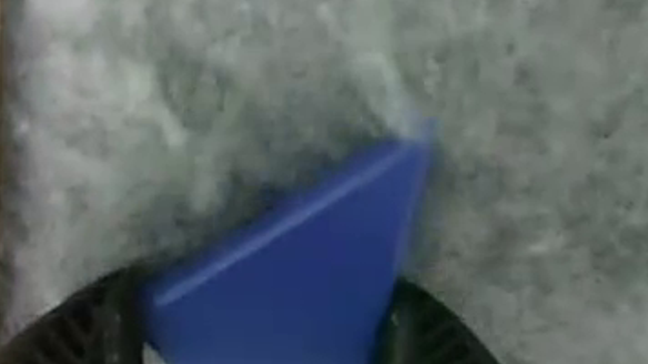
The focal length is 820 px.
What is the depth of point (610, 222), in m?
0.11
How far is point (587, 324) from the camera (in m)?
0.12
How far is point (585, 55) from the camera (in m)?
0.11
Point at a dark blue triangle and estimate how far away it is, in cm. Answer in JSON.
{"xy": [288, 319], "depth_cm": 11.0}
